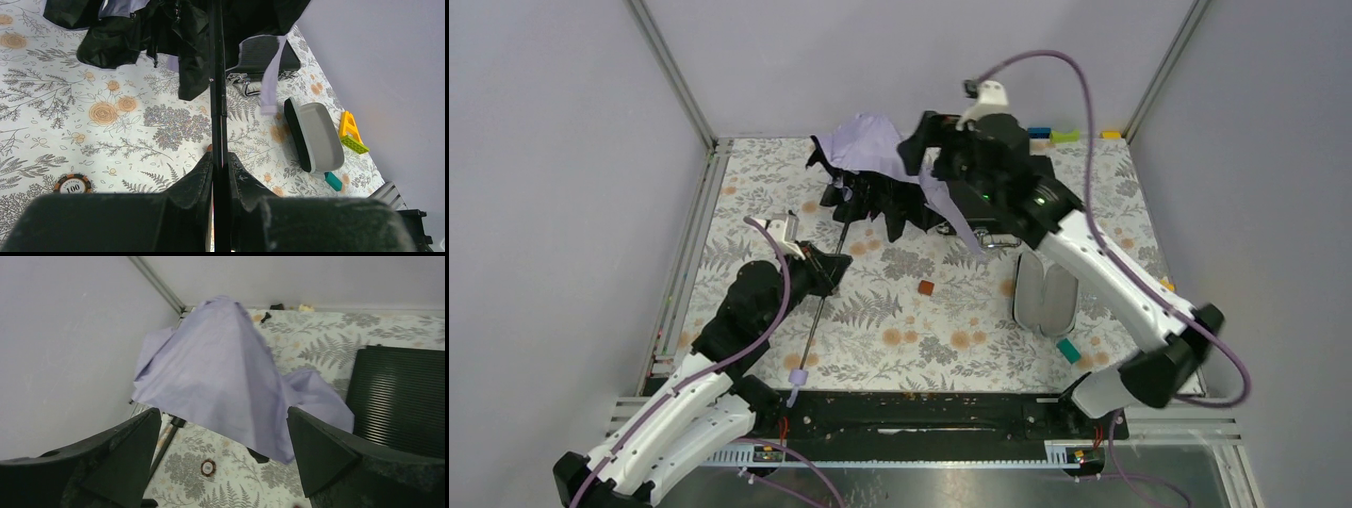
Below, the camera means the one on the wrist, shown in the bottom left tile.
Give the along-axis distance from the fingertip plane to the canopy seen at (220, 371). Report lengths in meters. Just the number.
0.081
